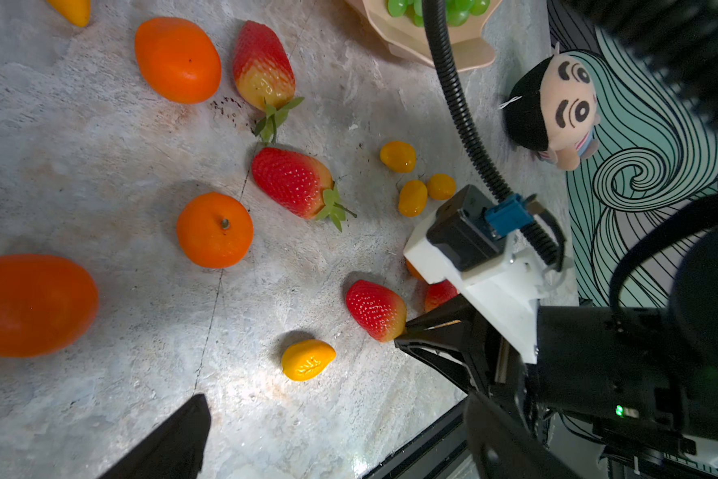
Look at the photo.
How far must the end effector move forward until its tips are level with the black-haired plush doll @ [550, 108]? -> Looks like 32.5 centimetres.
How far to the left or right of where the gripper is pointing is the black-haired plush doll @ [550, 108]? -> From here, 27.3 centimetres to the right.
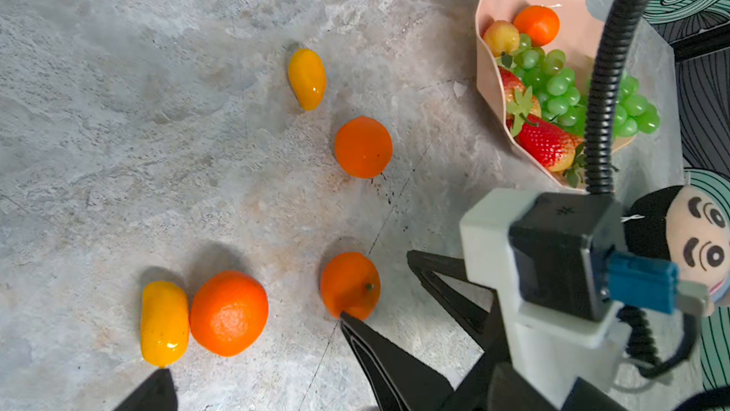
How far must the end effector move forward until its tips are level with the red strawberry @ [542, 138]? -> Looks like 24.3 centimetres.
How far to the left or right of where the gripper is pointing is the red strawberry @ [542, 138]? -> From here, 18.3 centimetres to the right.
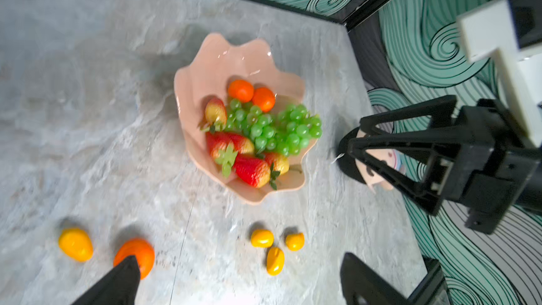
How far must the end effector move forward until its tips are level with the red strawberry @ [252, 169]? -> Looks like 19.2 centimetres.
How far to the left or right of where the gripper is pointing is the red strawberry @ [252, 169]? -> From here, 1.7 centimetres to the right.
